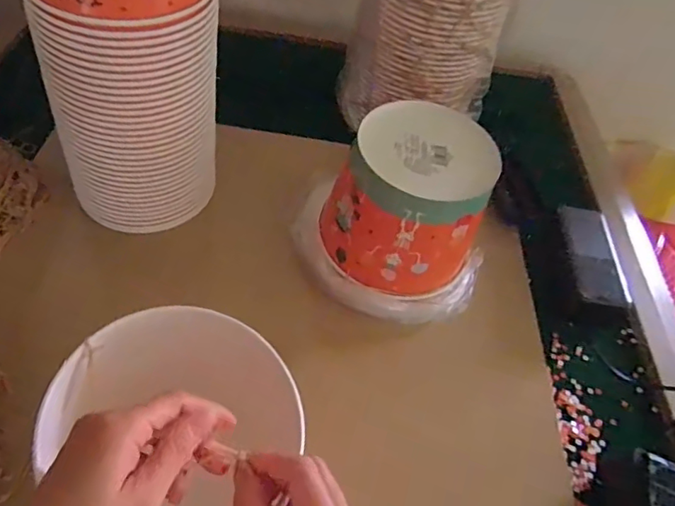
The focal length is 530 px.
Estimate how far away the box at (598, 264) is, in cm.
58.6
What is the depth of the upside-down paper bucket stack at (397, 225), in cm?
53.1
